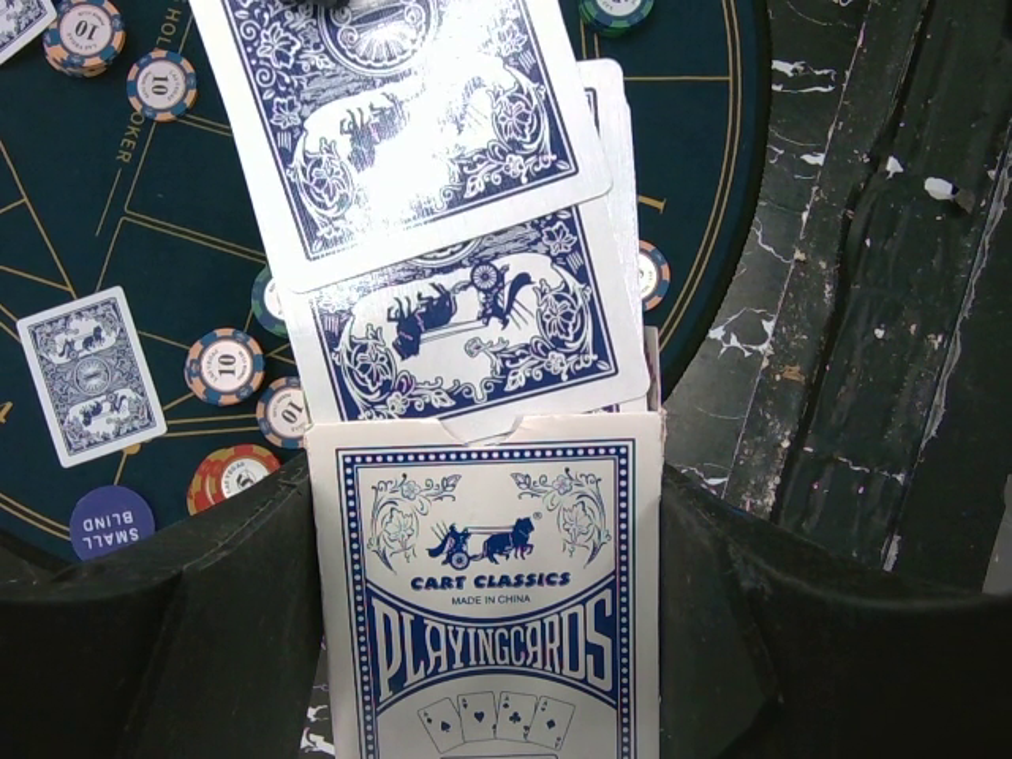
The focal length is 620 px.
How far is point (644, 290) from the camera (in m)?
0.335
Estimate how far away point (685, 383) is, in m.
0.349
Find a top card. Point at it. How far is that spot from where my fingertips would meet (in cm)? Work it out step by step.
Where the fingertips would meet: at (486, 460), depth: about 14.9 cm
Top card: at (405, 130), depth: about 11.3 cm
Ahead = object depth - fingertip depth = 11.3 - 14.9 = -3.6 cm
Right of the fingertips: about -1.4 cm
Down from the fingertips: about -6.4 cm
Straight-line distance = sqrt(ahead^2 + right^2 + down^2) = sqrt((-3.6)^2 + (-1.4)^2 + (-6.4)^2) = 7.5 cm
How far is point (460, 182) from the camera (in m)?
0.113
